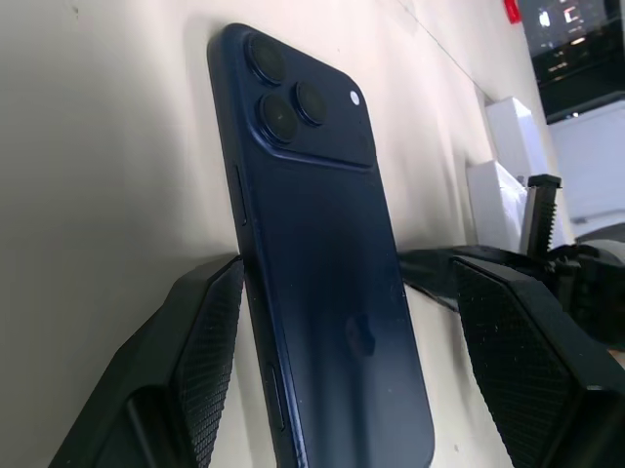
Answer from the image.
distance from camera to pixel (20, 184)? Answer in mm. Roughly 71 mm.
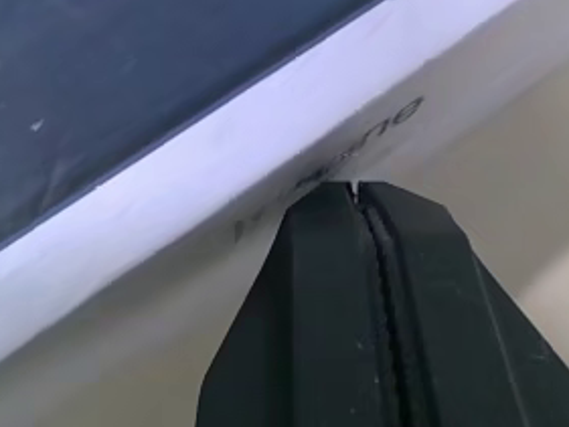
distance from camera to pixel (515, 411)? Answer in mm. Roughly 62 mm.
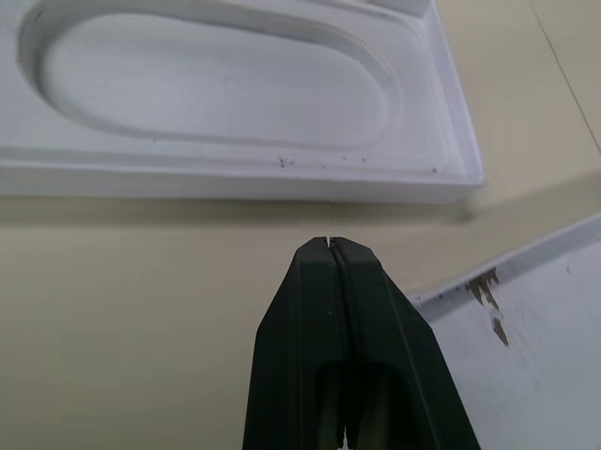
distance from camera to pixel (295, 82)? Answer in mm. Roughly 149 mm.
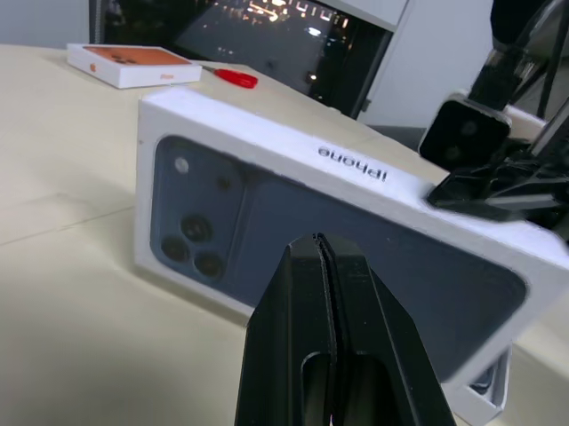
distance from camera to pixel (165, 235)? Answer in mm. Roughly 181 mm.
